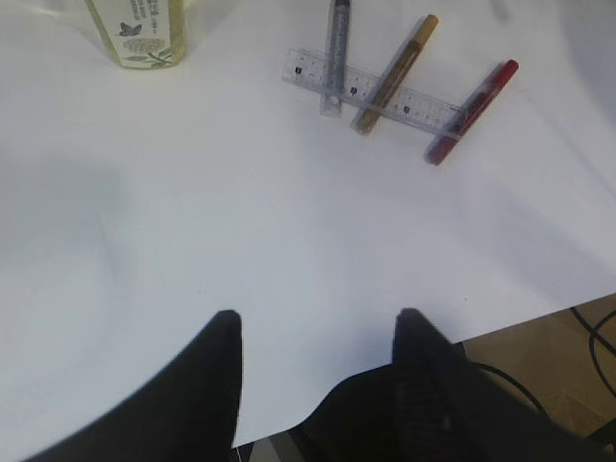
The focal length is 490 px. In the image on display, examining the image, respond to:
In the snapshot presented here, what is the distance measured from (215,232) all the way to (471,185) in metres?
0.23

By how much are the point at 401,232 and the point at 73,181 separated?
26.9 cm

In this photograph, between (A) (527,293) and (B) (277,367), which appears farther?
(A) (527,293)

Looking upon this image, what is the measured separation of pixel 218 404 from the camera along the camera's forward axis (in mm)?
96

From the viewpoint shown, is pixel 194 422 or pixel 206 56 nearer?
pixel 194 422

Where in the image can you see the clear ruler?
(414, 103)

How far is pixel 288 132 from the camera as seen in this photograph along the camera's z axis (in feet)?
1.35

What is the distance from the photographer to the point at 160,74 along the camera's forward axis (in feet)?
1.29

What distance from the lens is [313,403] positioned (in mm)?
405

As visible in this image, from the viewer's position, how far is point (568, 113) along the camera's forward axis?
18.58 inches

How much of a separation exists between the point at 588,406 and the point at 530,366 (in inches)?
8.11

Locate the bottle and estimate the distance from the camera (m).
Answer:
(141,29), 0.321 m

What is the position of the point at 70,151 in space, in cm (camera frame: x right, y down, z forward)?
(-18.2, -6.1, 37.6)

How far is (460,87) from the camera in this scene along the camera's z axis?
0.45 m

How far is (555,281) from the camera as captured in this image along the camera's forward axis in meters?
0.46

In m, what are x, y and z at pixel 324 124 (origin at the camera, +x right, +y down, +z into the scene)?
(0.015, -0.092, 0.420)

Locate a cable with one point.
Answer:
[597,360]

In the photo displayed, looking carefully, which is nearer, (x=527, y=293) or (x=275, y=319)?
(x=275, y=319)

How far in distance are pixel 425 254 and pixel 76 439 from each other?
38.7 cm

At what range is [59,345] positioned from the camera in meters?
0.37
